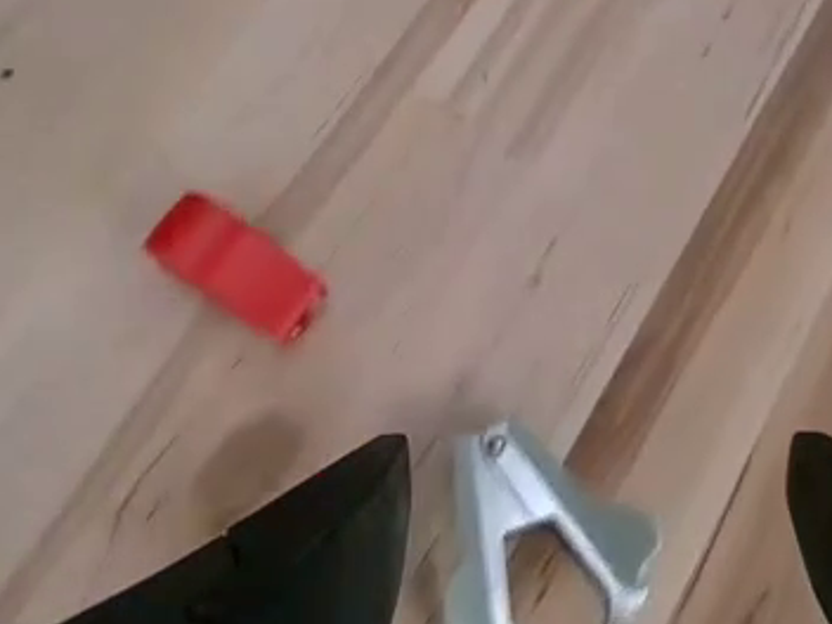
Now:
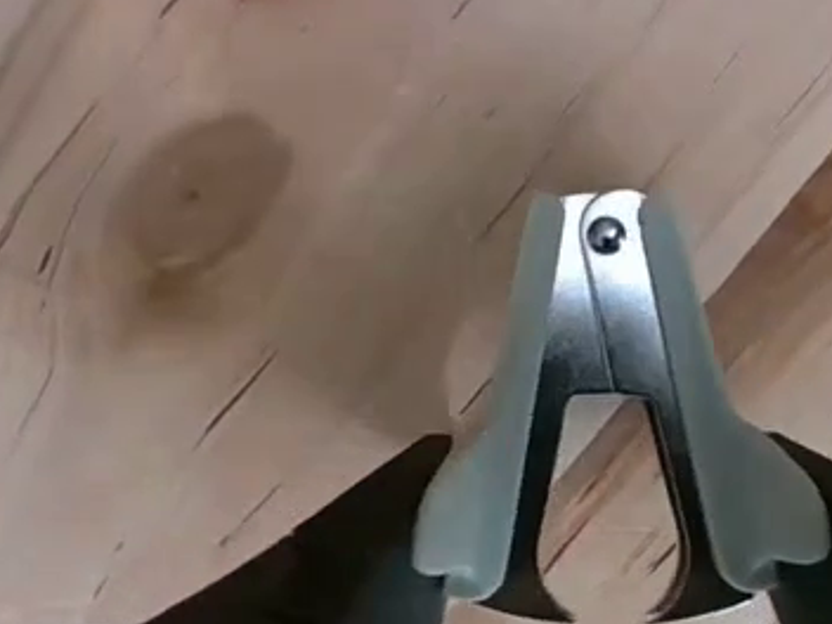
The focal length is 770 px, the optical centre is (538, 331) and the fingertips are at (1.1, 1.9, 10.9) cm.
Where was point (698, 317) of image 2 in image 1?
[563, 472]
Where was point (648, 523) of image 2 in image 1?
[569, 606]
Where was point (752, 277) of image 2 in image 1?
[586, 448]
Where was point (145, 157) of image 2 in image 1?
[217, 448]
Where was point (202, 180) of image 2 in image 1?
[249, 456]
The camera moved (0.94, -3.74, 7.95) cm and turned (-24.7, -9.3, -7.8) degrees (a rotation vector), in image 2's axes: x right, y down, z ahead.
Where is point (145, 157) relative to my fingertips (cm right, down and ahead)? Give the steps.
Match in image 1: (217, 448)
Lens distortion: small
With the camera's turn undone = (217, 448) rotated by (24.7, 9.3, 7.8) degrees = (358, 76)
Disparity in x = 358 - 145 = 213 px
Pixels from centre = 358 - 538 = -180 px
Depth = (focal length · move right - pixels from centre · move ahead) / disparity = (770 · 0.94 - (-180) · 7.95) / 213 = (723.8 - (-1431)) / 213 = 2154.8 / 213 = 10.1 cm
Right of the camera = (x - centre x) · depth / focal length = (145 - 538) · 10.1 / 770 = -5.2 cm
Down from the camera = (y - centre y) · depth / focal length = (157 - 331) · 10.1 / 770 = -2.3 cm
From the fingertips = (right, down, depth) - fingertips = (-5.2, -2.3, 10.1) - (1.1, 1.9, 10.9) = (-6.3, -4.2, -0.8) cm
Between the fingers? no
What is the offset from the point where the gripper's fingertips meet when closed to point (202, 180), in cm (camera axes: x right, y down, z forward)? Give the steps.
Match in image 1: (249, 456)
Lens distortion: small
With the camera's turn undone = (249, 456) rotated by (24.7, 9.3, 7.8) degrees = (388, 88)
Disparity in x = 388 - 202 = 186 px
Pixels from centre = 388 - 538 = -150 px
Depth = (focal length · move right - pixels from centre · move ahead) / disparity = (770 · 0.94 - (-150) · 7.95) / 186 = (723.8 - (-1192.5)) / 186 = 1916.3 / 186 = 10.3 cm
Right of the camera = (x - centre x) · depth / focal length = (202 - 538) · 10.3 / 770 = -4.5 cm
Down from the camera = (y - centre y) · depth / focal length = (180 - 331) · 10.3 / 770 = -2.0 cm
From the fingertips = (right, down, depth) - fingertips = (-4.5, -2.0, 10.3) - (1.1, 1.9, 10.9) = (-5.6, -3.9, -0.6) cm
Between the fingers? no
